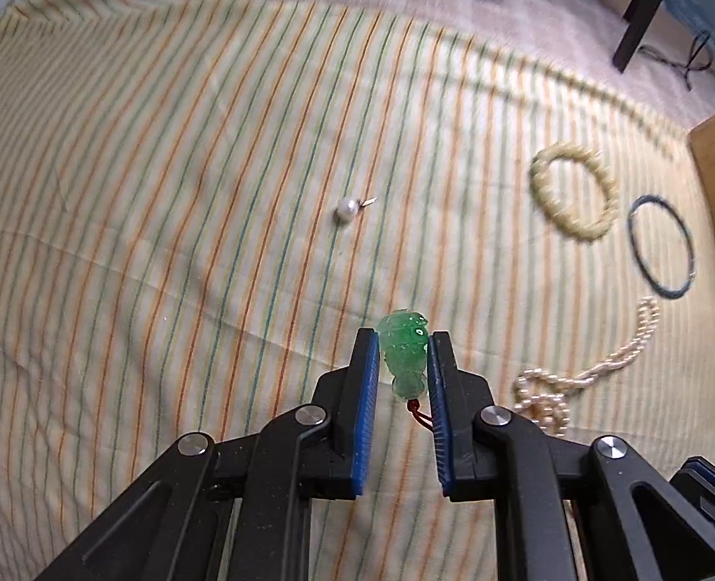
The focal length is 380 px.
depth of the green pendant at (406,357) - 0.116 m
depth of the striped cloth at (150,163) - 0.147 m
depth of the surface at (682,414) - 0.167 m
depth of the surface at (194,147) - 0.152 m
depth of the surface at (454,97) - 0.179 m
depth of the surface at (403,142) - 0.169 m
